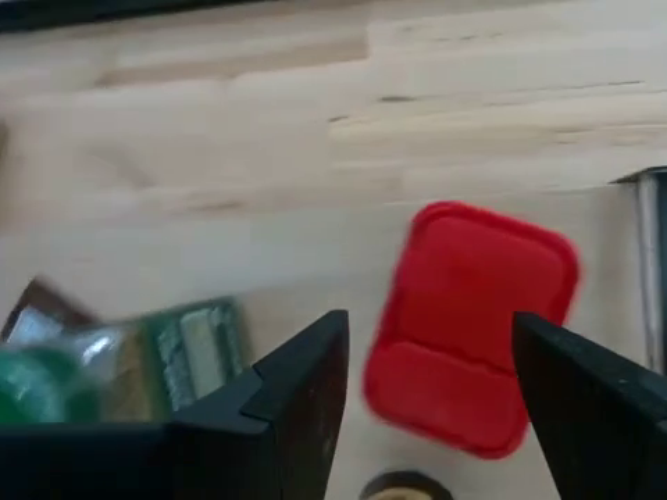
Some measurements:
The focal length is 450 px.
In the picture, is moving to the green-lidded jar from the centre a move away from or towards the right edge?
away from
Would it be wrong to say the gripper is to the left of the green-lidded jar in the wrist camera image?
yes
